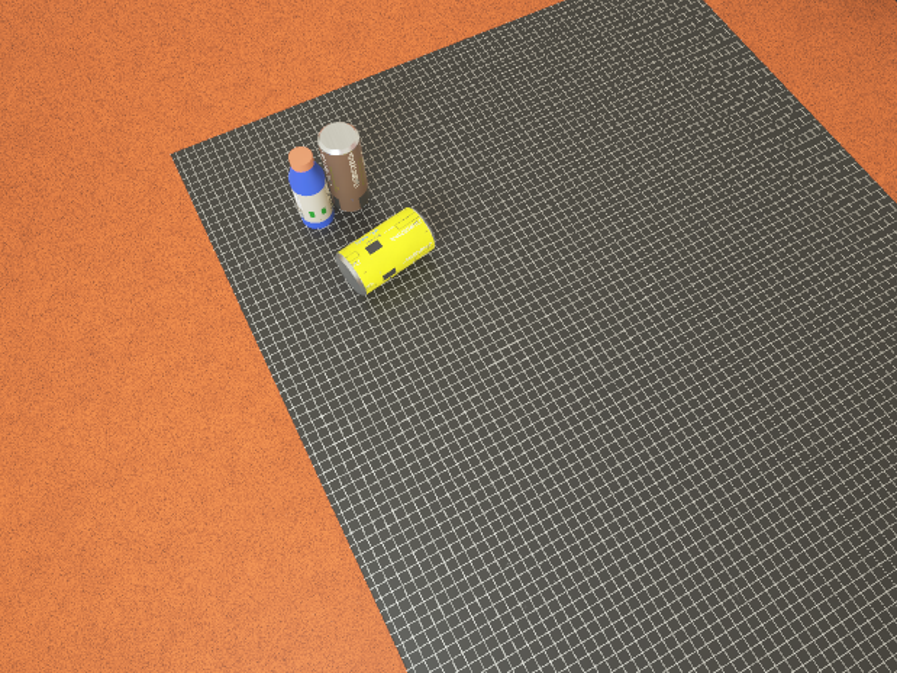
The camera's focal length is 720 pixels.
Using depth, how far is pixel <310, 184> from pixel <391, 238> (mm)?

125 millimetres.

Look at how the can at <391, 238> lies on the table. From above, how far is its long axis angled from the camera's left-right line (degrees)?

39°.

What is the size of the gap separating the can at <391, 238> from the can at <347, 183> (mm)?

60 millimetres.

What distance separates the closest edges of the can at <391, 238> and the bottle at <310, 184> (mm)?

70 millimetres.

